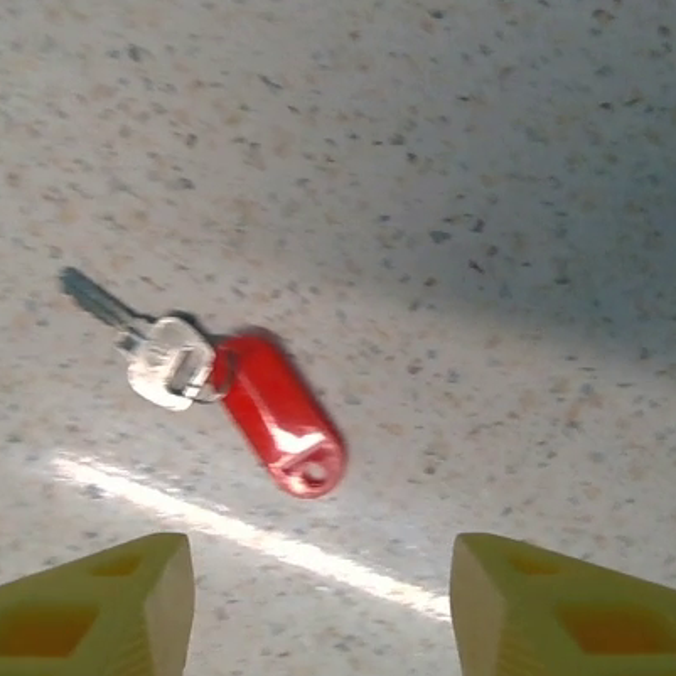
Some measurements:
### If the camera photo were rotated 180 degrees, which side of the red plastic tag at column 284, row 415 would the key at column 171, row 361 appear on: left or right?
Right

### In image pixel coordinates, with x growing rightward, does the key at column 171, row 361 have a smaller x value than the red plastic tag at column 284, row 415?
Yes

